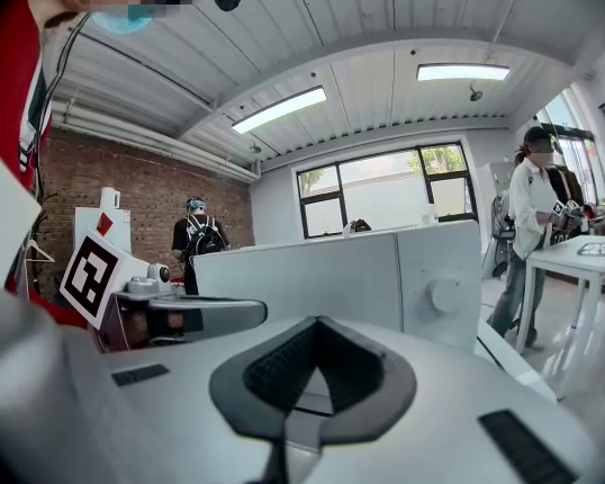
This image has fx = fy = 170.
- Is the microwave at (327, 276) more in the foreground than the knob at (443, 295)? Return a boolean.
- False
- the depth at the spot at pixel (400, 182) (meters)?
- About 2.826 m.
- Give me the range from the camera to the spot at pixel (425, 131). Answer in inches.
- About 88.7 in.
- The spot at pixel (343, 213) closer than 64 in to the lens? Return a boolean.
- False
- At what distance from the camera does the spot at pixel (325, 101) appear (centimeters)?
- About 192.1 cm.
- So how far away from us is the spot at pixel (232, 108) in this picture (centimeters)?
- About 186.6 cm.
